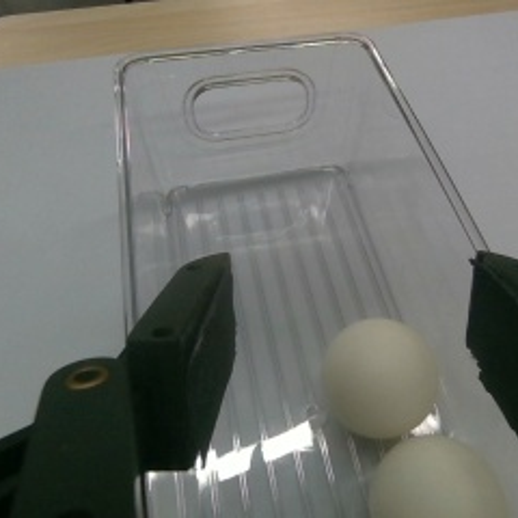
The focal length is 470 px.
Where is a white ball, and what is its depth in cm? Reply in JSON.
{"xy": [434, 482], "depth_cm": 12.9}
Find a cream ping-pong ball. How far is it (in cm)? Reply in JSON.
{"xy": [380, 376], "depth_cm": 14.9}
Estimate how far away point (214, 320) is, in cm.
8.6
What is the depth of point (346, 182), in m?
0.24
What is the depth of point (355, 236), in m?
0.23
